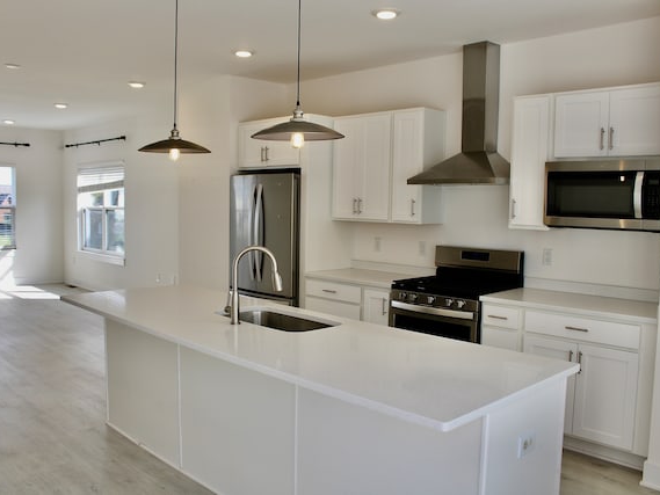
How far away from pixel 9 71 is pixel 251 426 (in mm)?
4316

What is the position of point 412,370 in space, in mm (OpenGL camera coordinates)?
(302, -451, -2299)

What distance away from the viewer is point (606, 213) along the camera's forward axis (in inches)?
145

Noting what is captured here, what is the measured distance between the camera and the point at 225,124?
18.4ft

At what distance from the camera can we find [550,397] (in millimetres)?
2409

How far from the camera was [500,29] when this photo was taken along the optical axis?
4.05m

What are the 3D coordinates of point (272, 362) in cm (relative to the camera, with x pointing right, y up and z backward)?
(-22, -44, -239)

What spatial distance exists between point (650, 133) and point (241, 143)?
3315 millimetres

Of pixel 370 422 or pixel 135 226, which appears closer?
pixel 370 422

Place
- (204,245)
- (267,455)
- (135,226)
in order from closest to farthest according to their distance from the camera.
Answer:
(267,455)
(204,245)
(135,226)

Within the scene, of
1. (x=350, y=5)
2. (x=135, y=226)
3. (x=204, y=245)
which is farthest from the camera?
(x=135, y=226)

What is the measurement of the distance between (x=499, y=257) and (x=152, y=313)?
2.48 m

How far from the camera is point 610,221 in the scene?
3.66 metres

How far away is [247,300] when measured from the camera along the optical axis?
377cm

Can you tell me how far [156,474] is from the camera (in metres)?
3.34

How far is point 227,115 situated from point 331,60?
3.70 ft

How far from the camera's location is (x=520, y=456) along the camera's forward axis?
89.9 inches

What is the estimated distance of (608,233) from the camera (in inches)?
157

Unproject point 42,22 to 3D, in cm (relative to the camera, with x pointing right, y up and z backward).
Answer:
(-184, 144, -398)

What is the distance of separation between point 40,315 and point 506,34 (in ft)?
20.2

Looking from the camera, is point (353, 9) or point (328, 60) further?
point (328, 60)

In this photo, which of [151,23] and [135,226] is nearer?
[151,23]

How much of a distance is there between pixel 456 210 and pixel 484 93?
2.98 feet
